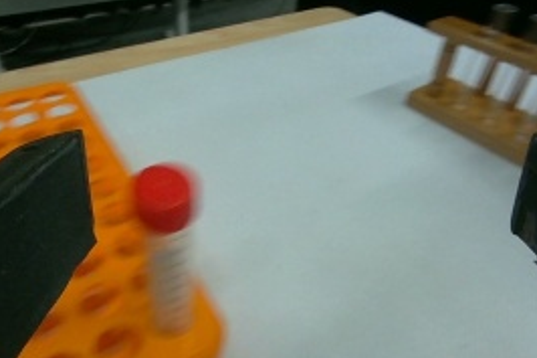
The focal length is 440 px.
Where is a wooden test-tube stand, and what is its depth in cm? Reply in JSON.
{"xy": [491, 120], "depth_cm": 38.7}
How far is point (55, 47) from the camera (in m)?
1.886
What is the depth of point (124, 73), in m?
0.445
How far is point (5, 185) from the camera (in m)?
0.067
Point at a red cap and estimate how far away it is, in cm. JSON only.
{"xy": [164, 185], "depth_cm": 13.4}
